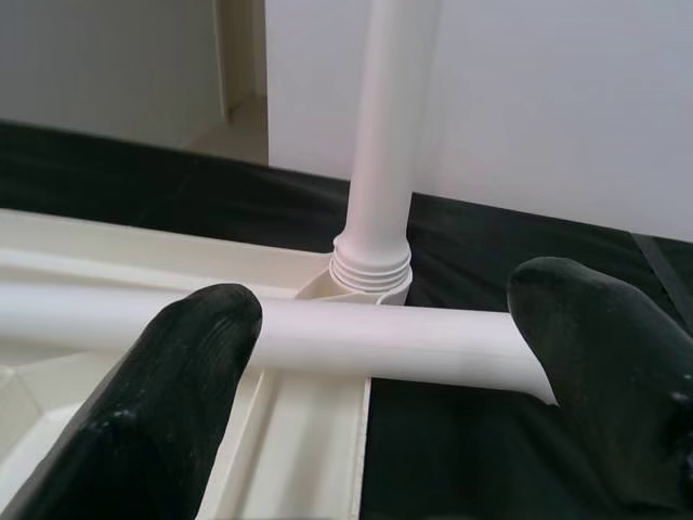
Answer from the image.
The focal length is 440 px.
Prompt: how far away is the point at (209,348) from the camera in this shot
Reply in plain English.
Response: Roughly 7.2 cm.

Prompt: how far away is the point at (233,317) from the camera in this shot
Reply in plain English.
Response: Roughly 8.4 cm.

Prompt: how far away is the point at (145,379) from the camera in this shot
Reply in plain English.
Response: Roughly 6.2 cm.

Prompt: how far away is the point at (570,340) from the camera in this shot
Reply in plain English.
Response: Roughly 7.6 cm.

